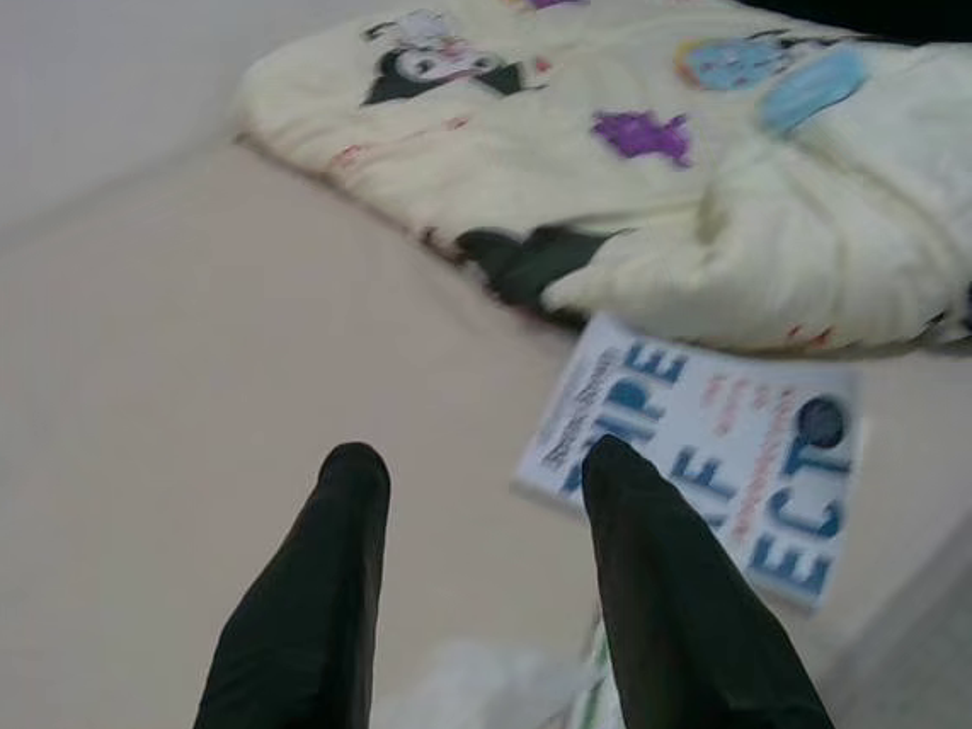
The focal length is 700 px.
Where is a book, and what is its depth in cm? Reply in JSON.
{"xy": [719, 448], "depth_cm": 44.3}
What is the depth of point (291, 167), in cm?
79.4
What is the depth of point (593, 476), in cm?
10.4
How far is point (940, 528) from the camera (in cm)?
41.4
